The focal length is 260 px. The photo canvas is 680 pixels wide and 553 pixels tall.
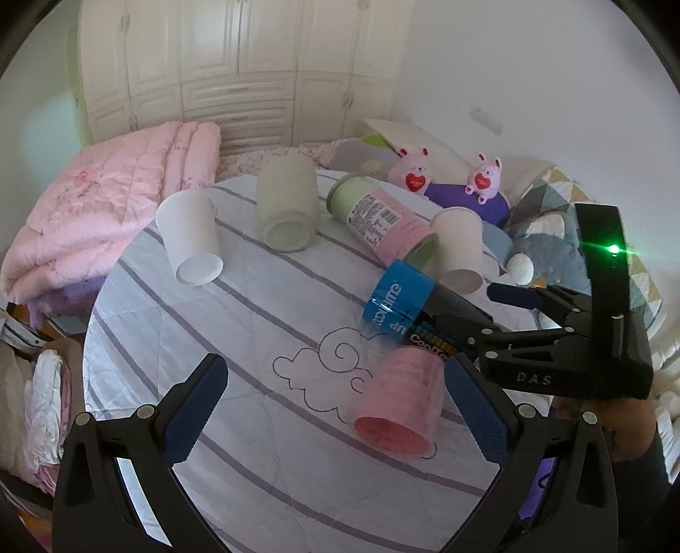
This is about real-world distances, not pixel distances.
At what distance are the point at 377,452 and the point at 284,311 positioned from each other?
0.154 metres

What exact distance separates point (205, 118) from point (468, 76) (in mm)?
1698

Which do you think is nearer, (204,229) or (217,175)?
(204,229)

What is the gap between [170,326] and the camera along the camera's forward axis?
0.217m

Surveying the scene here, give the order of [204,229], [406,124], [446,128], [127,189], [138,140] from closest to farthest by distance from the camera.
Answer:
[204,229] < [127,189] < [138,140] < [446,128] < [406,124]

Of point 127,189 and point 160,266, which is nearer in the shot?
point 160,266

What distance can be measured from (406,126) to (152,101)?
5.813 feet

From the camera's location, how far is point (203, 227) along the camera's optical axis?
0.238 metres

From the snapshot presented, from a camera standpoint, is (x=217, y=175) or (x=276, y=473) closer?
(x=276, y=473)

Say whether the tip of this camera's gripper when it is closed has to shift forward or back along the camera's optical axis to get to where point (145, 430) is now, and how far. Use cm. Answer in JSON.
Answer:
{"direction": "back", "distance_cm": 7.8}

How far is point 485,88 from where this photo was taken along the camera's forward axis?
2.999 ft

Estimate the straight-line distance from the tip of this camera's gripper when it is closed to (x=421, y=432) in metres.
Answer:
0.085

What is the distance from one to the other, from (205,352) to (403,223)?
228mm

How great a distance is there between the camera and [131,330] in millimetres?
204

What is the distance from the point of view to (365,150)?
1148 mm

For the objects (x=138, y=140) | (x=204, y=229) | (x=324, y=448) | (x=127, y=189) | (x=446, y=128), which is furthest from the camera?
(x=446, y=128)

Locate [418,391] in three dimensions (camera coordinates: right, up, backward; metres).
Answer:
(0.057, -0.075, -0.159)

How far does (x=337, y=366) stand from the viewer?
22.0cm

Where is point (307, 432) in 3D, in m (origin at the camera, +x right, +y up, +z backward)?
(-0.021, -0.119, -0.179)

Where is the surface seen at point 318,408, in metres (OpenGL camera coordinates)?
(-0.012, -0.104, -0.194)

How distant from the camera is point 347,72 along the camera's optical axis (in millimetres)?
1448

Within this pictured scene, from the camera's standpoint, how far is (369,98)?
1653 mm

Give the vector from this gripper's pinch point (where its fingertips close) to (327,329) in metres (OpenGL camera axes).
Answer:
(-0.006, -0.012, -0.111)

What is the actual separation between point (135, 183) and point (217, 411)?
86.5cm

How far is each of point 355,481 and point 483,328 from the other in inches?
5.77

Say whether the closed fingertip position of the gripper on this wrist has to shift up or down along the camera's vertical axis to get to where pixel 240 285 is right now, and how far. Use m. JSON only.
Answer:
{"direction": "up", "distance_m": 0.029}

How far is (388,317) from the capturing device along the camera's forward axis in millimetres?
214
